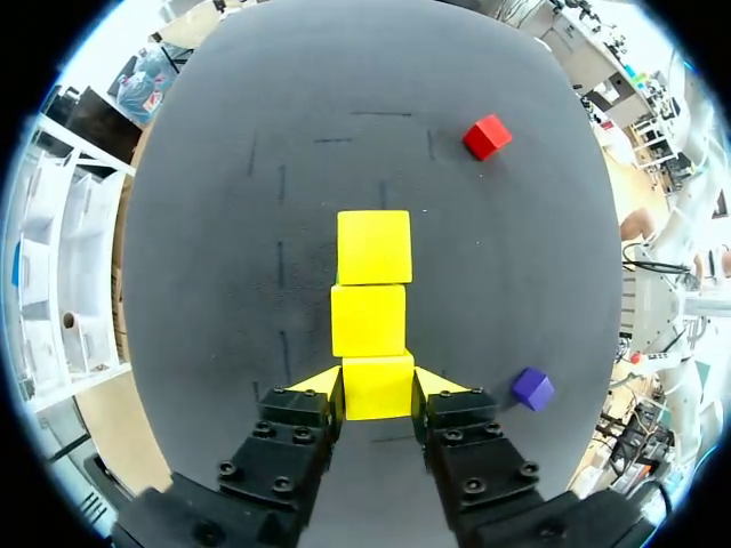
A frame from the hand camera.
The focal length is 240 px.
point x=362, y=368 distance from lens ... 9.7 cm
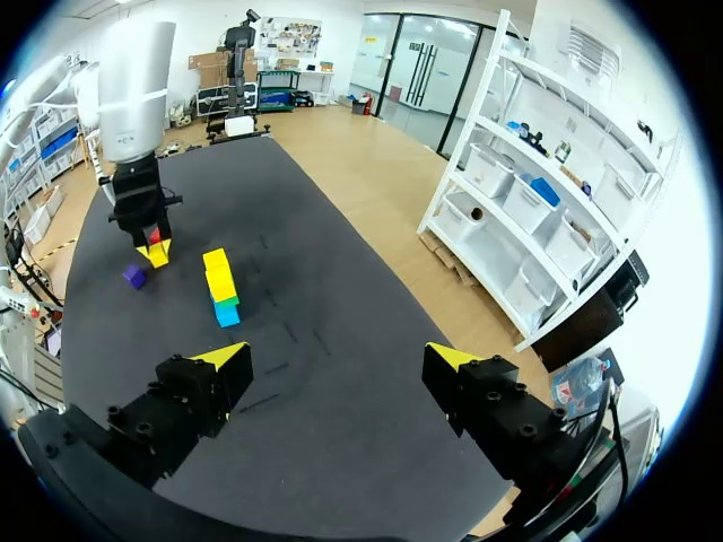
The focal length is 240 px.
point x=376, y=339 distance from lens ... 34.8 cm
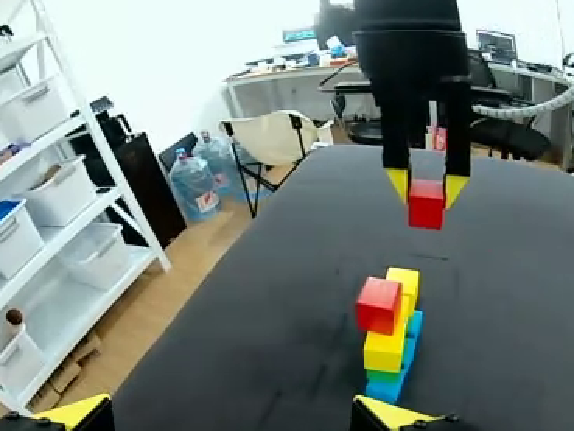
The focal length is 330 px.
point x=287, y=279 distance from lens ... 43.6 cm
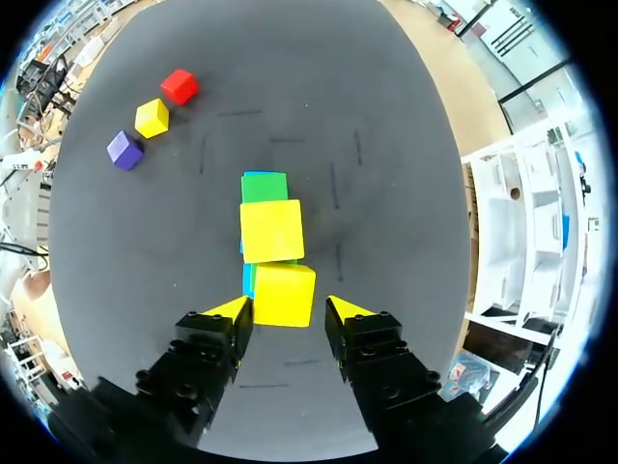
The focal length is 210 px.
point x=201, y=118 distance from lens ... 18.4 cm
